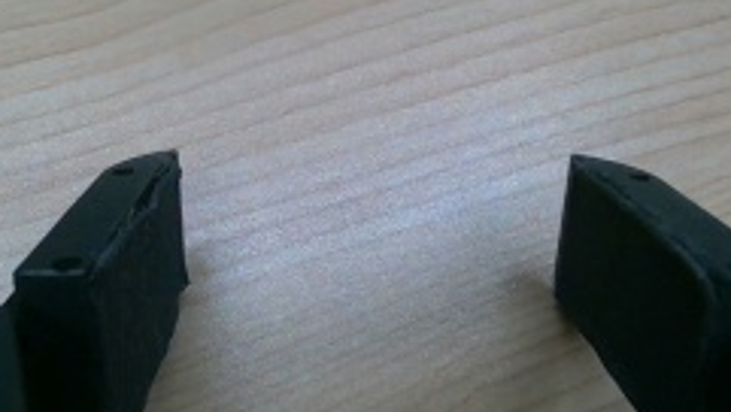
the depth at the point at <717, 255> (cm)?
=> Looks like 6.6 cm.
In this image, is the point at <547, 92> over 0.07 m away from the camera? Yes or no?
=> yes
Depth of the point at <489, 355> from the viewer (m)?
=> Close to 0.105 m.
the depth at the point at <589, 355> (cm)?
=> That's 10.6 cm.
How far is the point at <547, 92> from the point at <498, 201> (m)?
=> 0.027 m
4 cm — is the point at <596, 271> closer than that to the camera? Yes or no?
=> no
